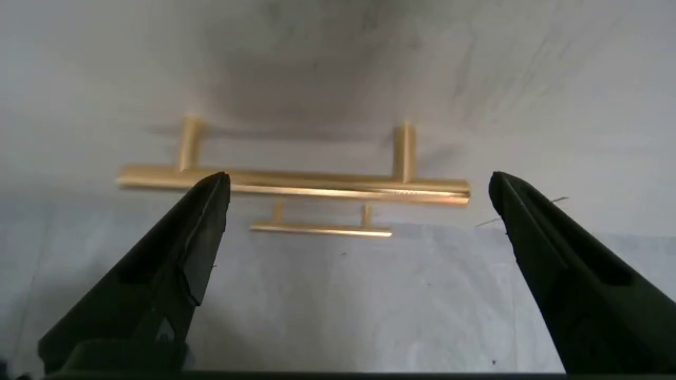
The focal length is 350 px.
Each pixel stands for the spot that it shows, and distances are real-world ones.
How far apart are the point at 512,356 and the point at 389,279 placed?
21.6 centimetres

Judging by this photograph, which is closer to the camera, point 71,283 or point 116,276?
point 116,276

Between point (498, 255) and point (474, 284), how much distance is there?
0.192ft

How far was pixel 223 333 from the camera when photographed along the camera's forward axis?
1.775 feet

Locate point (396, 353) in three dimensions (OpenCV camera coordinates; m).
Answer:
(0.092, 0.251, 0.527)

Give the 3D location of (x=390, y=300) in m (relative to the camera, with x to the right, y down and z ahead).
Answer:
(0.085, 0.176, 0.544)

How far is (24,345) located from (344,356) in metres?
0.50

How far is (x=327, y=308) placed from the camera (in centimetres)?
54.4

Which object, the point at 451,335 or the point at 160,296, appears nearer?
the point at 160,296

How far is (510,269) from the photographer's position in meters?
0.55

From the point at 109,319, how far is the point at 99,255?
2.032 feet

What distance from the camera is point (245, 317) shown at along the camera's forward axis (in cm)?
54.4

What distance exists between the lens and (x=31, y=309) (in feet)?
1.82

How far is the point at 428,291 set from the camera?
21.46 inches

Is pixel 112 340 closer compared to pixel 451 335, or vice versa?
pixel 112 340

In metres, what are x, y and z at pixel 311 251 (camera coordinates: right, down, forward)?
(-0.041, 0.102, 0.560)

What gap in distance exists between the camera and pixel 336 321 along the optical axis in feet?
1.77

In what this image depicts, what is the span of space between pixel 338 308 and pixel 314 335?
2.14 inches

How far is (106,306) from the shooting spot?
0.07 metres

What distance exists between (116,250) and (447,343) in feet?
1.81

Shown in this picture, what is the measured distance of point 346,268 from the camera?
555 mm
